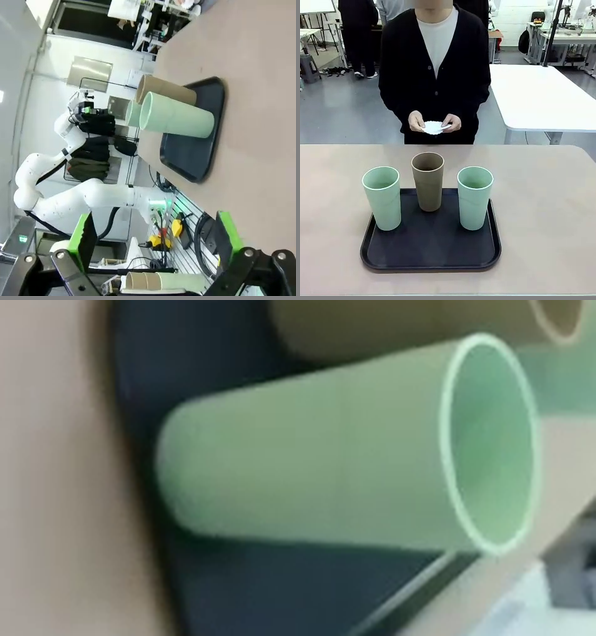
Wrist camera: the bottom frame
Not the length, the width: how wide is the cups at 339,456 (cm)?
7.3
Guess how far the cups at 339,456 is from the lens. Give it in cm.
35.3
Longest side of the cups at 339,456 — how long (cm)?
17.3
